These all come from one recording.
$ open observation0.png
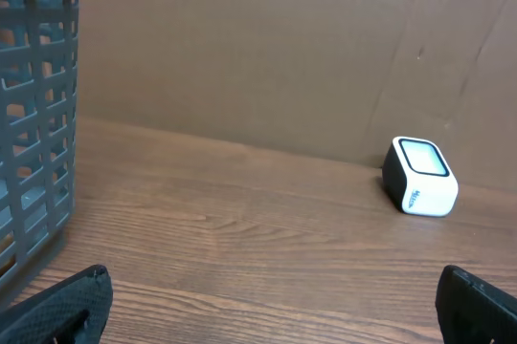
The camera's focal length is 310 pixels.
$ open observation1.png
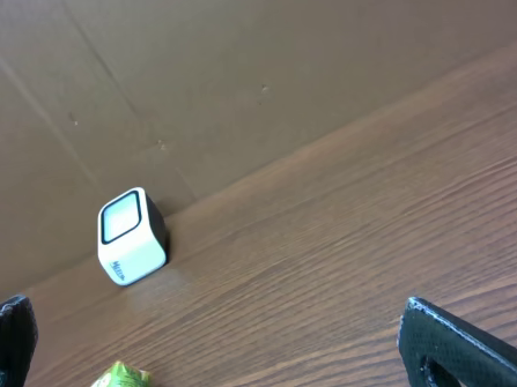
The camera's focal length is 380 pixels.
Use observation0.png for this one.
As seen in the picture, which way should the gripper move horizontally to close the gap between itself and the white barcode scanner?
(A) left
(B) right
B
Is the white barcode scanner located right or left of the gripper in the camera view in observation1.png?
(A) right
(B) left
B
